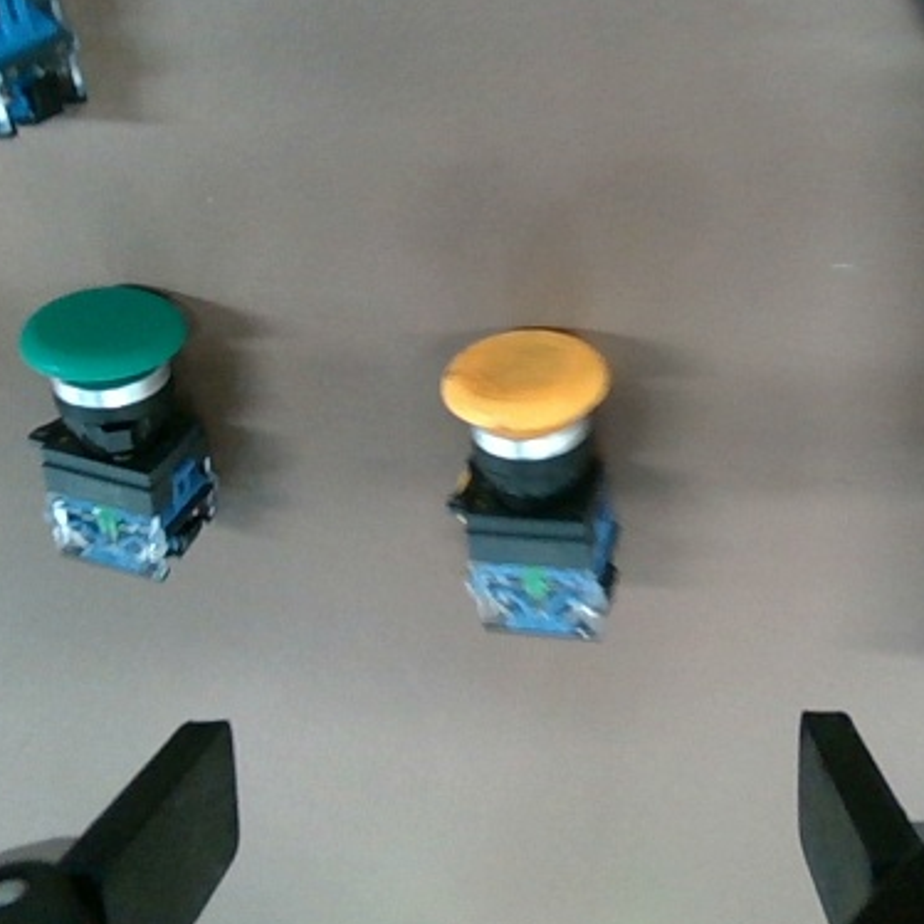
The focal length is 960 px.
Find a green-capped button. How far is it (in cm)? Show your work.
Location: (95, 339)
Edge pixels: (21, 337), (186, 337)
Size in the image = 186 − 21 = 165 px
Real size ≈ 4.0 cm
Depth = focal length × real size ÷ size in the image = 960 × 4.0 ÷ 165 = 23.3 cm
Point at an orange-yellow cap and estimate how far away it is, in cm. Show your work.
Location: (522, 384)
Edge pixels: (441, 384), (609, 384)
Size in the image = 609 − 441 = 168 px
Real size ≈ 4.0 cm
Depth = focal length × real size ÷ size in the image = 960 × 4.0 ÷ 168 = 22.9 cm
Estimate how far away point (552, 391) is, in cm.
22.3
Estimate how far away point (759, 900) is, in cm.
34.5
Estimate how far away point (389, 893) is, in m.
0.385
